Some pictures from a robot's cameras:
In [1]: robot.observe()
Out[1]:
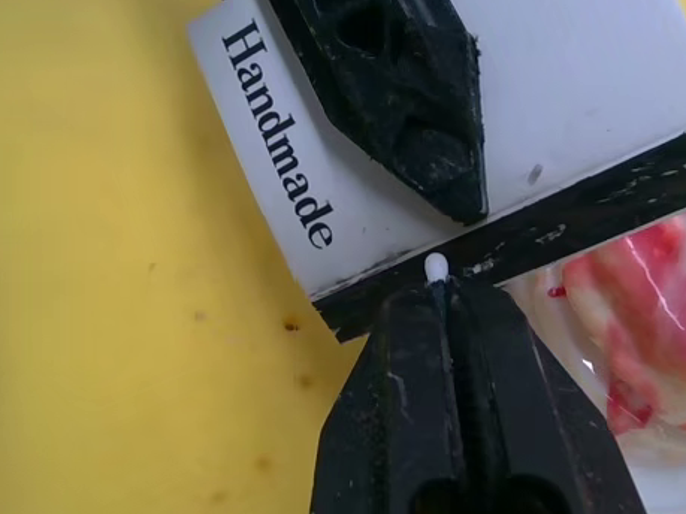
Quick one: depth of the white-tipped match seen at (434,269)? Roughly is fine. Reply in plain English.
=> Judging by eye, the white-tipped match seen at (434,269) is 10 cm from the camera.
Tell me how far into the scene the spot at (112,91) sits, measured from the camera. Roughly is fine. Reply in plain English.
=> The spot at (112,91) lies at roughly 20 cm from the camera.
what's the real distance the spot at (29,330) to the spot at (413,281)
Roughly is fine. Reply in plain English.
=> The segment joining the spot at (29,330) and the spot at (413,281) has a length of 11 cm.
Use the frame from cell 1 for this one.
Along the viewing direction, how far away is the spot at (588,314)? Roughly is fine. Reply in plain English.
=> Measured from the camera, the spot at (588,314) is 15 cm away.
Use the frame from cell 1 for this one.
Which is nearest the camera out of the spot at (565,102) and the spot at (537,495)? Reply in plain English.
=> Of the spot at (565,102) and the spot at (537,495), the lower depth value goes to the spot at (537,495).
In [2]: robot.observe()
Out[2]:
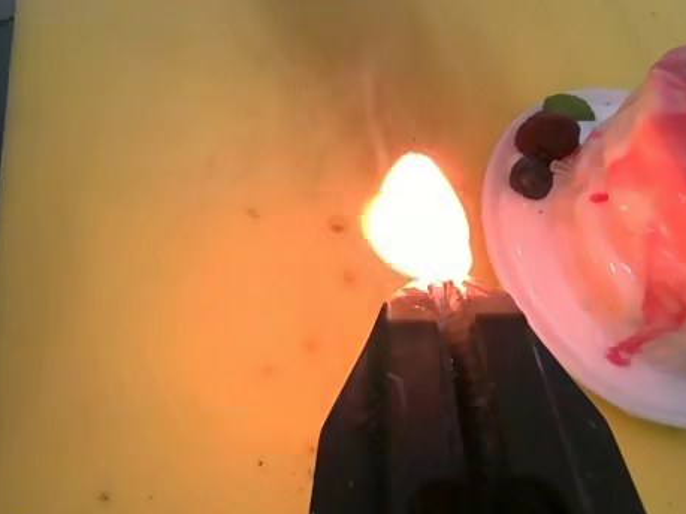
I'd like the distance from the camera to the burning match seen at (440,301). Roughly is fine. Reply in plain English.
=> In this image, the depth of the burning match seen at (440,301) is roughly 9 cm.
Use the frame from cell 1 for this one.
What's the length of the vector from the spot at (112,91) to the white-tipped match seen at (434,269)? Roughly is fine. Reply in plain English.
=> Between the spot at (112,91) and the white-tipped match seen at (434,269), the distance is 14 cm.
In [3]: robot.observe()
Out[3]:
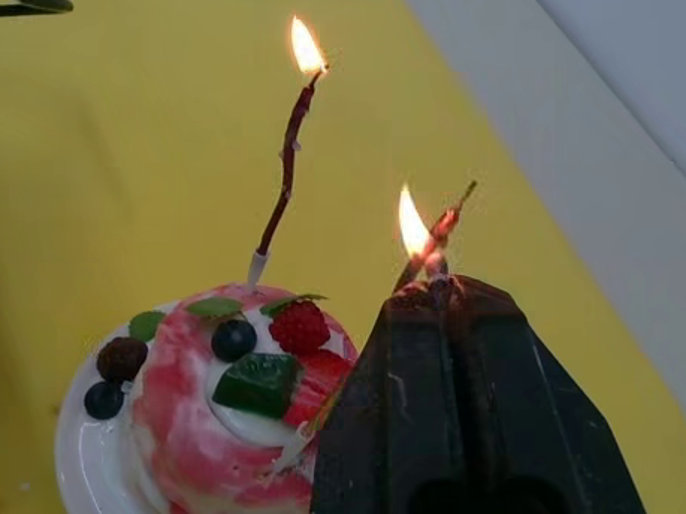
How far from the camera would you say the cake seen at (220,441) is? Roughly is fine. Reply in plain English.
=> Seen from the camera, the cake seen at (220,441) lies at a depth of 19 cm.
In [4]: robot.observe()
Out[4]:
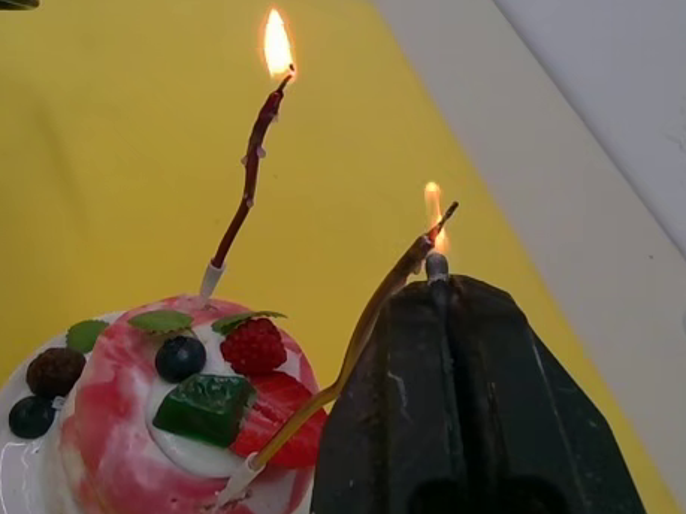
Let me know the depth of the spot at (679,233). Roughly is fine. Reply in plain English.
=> From the lens, the spot at (679,233) is about 57 cm away.
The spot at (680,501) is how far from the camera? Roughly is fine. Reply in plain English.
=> Looking through the camera, the spot at (680,501) is about 37 cm away.
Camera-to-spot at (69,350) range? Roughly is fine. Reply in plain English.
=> In camera coordinates, the spot at (69,350) has a depth of 21 cm.
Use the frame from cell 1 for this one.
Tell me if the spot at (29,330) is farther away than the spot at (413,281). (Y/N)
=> Y
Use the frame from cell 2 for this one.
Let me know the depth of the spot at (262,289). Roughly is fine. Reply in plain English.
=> The depth at the spot at (262,289) is 17 cm.
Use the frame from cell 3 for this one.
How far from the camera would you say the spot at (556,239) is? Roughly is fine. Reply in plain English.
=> The z-distance from the camera to the spot at (556,239) is 43 cm.
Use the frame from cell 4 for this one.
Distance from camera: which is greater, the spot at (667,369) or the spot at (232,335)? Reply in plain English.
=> Of the spot at (667,369) and the spot at (232,335), the more distant from the viewpoint is the spot at (667,369).
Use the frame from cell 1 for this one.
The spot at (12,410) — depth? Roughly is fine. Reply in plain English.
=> The spot at (12,410) is at a depth of 15 cm.
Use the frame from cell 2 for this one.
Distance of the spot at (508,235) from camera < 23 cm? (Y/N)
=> Y
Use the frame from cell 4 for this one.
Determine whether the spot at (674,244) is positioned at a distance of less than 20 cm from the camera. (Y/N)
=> N
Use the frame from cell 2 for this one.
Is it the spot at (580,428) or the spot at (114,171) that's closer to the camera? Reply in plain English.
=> Comparing how far the spot at (580,428) and the spot at (114,171) are from the camera, the nearer is the spot at (580,428).
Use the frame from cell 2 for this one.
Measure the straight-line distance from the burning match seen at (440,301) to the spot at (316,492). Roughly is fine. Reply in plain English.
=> A string stretched from the burning match seen at (440,301) to the spot at (316,492) would measure 3 cm.
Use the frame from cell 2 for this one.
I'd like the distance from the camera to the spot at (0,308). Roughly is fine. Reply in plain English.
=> The depth of the spot at (0,308) is 16 cm.
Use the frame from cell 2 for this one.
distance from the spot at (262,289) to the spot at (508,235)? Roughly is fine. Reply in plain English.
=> The vector from the spot at (262,289) to the spot at (508,235) has a length of 8 cm.
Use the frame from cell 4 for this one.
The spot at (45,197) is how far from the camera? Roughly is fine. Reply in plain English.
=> Seen from the camera, the spot at (45,197) lies at a depth of 28 cm.
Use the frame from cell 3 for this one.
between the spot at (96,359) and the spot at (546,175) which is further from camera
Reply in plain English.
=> Of the two, the spot at (96,359) and the spot at (546,175), the farther is the spot at (546,175).
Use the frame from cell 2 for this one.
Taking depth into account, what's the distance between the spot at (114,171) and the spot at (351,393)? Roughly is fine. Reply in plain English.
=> Taking depth into account, the spot at (114,171) and the spot at (351,393) are 14 cm apart.
